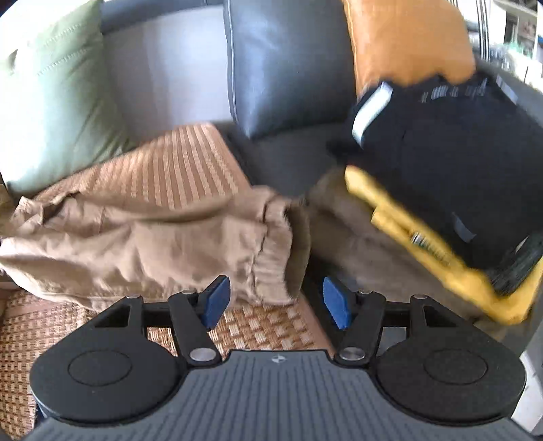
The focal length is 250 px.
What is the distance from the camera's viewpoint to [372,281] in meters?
0.215

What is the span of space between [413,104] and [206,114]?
18.99 inches

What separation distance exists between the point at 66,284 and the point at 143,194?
0.553ft

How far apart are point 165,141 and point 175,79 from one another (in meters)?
0.150

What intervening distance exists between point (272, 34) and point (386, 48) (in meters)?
0.196

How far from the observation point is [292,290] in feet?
0.706

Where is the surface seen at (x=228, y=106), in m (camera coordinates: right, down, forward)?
(-0.116, -0.274, 0.533)

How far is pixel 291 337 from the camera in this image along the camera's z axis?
19.4 cm

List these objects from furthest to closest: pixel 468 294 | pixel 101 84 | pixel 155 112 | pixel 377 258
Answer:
1. pixel 155 112
2. pixel 101 84
3. pixel 377 258
4. pixel 468 294

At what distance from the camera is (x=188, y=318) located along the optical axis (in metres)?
0.074

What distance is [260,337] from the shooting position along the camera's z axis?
194mm

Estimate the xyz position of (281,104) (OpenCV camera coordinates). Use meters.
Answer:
(0.006, -0.221, 0.430)

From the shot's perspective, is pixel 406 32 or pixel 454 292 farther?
pixel 406 32

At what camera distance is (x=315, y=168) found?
35.9 cm

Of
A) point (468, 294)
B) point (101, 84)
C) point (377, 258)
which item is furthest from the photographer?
point (101, 84)

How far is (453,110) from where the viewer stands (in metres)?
0.161

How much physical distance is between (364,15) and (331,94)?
0.166 metres

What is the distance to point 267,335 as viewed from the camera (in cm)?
19.5

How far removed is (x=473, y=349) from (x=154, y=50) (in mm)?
645

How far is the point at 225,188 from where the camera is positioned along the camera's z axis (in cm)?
32.2

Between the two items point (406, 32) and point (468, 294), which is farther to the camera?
point (406, 32)

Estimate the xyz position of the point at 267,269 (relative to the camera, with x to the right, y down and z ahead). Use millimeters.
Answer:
(-9, 39, 215)

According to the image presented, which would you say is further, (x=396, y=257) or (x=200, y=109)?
(x=200, y=109)
